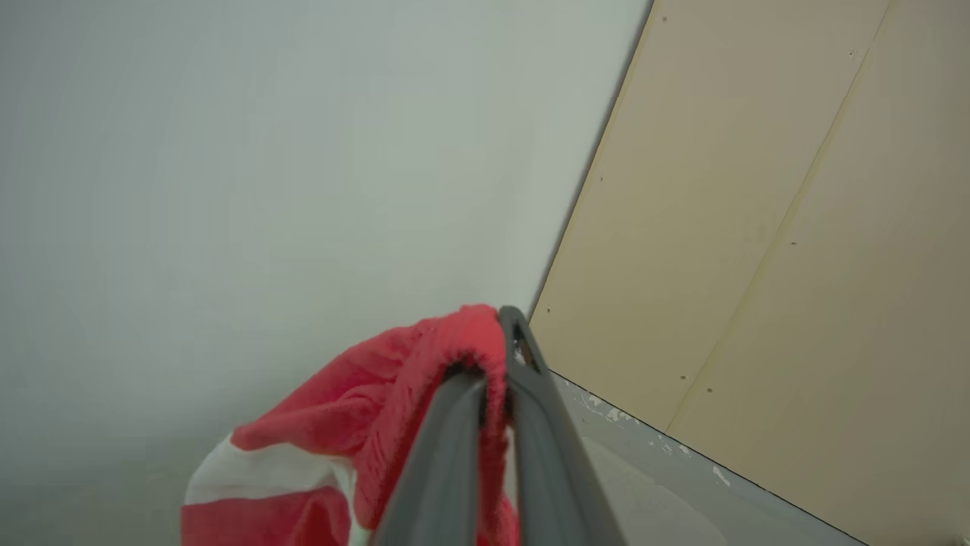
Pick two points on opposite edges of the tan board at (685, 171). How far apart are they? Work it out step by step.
Real span ~ 54.5 cm
Opposite edges: (606, 132), (781, 219)
Apparent span = sqrt((781 - 606)**2 + (219 - 132)**2) = 195 px
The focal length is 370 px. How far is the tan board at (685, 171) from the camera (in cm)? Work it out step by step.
Depth = focal length * real span / apparent span = 370 * 54.5 / 195 = 103.4 cm
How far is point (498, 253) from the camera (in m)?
1.00
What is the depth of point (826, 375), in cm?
95.2
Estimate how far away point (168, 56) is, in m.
0.32
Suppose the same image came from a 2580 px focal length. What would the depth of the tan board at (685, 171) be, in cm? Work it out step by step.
Depth = focal length * real span / apparent span = 2580 * 54.5 / 195 = 721.1 cm
